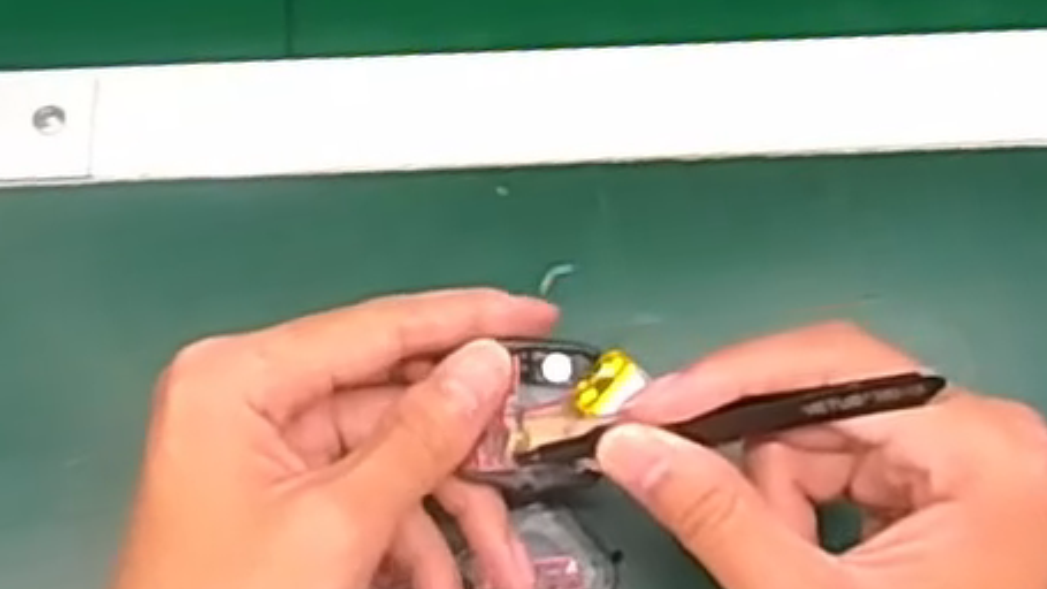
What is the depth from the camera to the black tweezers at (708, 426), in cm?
34.0
